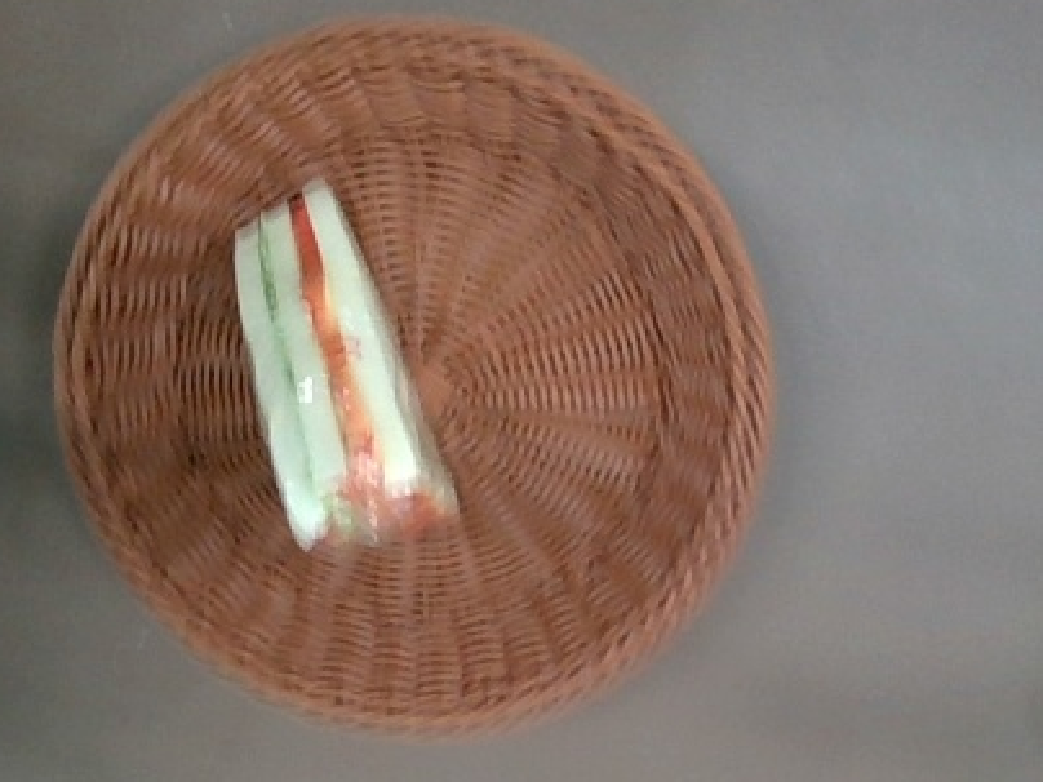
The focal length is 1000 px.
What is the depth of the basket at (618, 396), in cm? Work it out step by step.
Real size ≈ 28.9 cm
Edge pixels: (55, 376), (770, 376)
Apparent size = 770 − 55 = 715 px
Distance = focal length × real size ÷ apparent size = 1000 × 28.9 ÷ 715 = 40.4 cm
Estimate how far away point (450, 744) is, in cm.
51.0
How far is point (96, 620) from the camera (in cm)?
49.9
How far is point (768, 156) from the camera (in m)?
0.42
